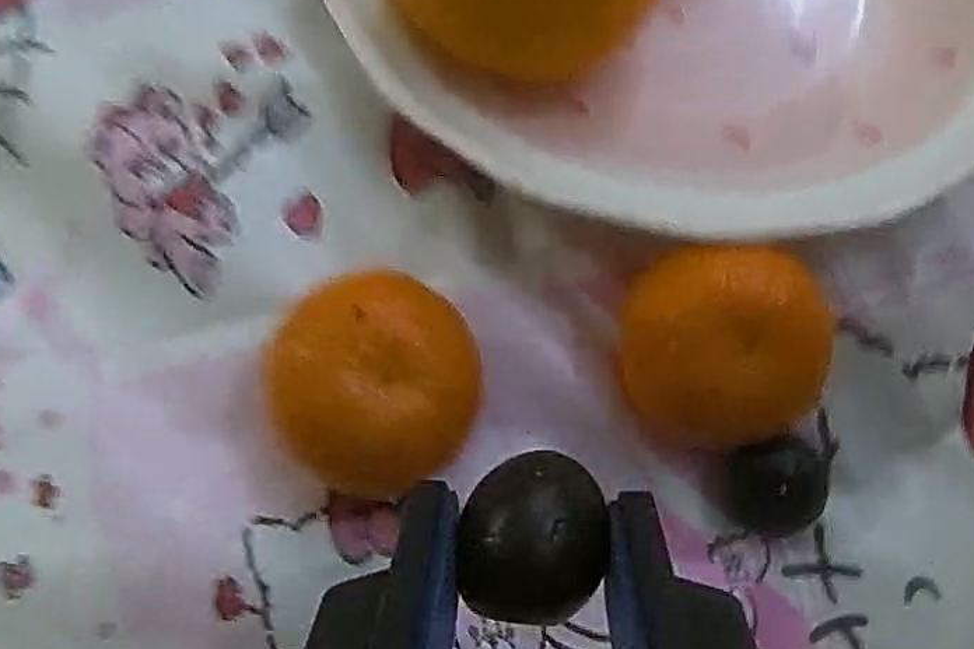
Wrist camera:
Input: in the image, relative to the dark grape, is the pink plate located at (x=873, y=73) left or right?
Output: right
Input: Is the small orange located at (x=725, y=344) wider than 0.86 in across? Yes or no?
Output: yes
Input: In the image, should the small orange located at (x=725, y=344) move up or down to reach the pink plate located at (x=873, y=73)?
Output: up
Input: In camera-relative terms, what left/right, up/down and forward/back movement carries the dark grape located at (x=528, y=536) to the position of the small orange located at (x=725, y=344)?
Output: right: 1.5 in, up: 0.9 in, forward: 2.0 in
